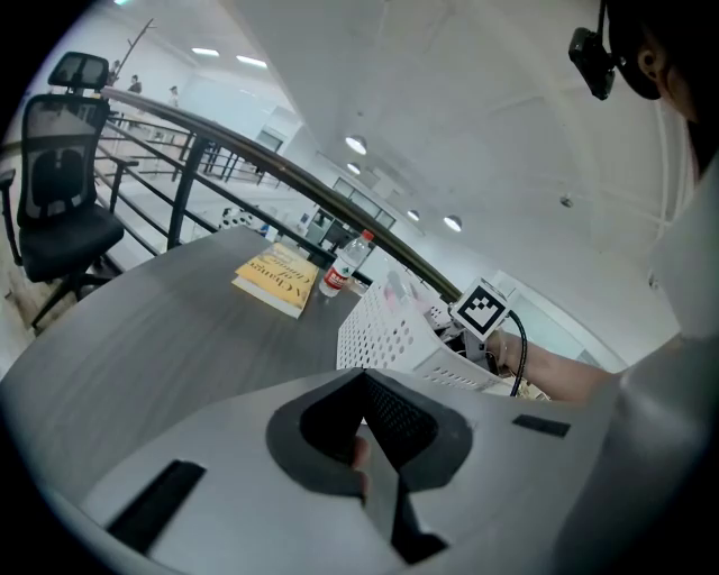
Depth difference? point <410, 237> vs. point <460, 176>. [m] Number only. 3.18
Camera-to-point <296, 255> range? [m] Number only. 0.53
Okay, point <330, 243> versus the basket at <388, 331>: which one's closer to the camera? basket at <388, 331>
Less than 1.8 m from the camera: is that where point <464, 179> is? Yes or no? no
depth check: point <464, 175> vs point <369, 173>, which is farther point <369, 173>
